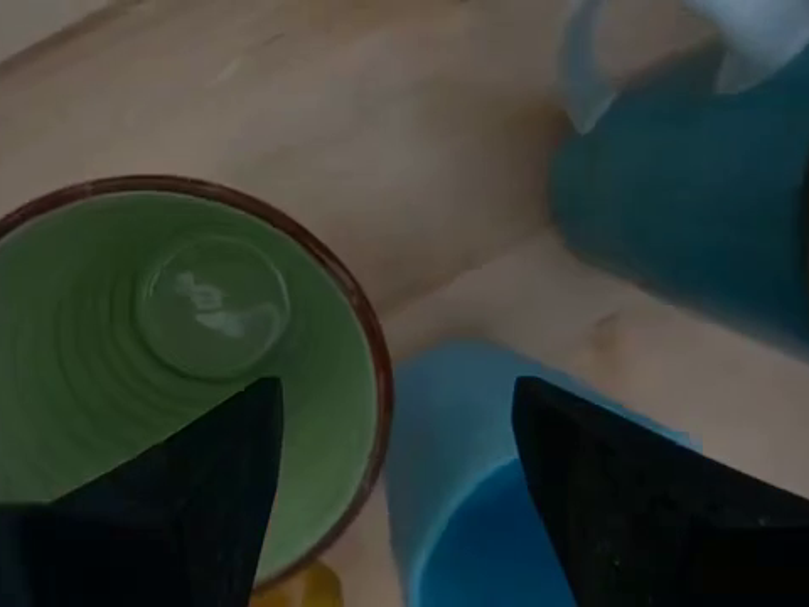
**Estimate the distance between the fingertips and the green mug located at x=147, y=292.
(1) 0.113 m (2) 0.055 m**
(1)

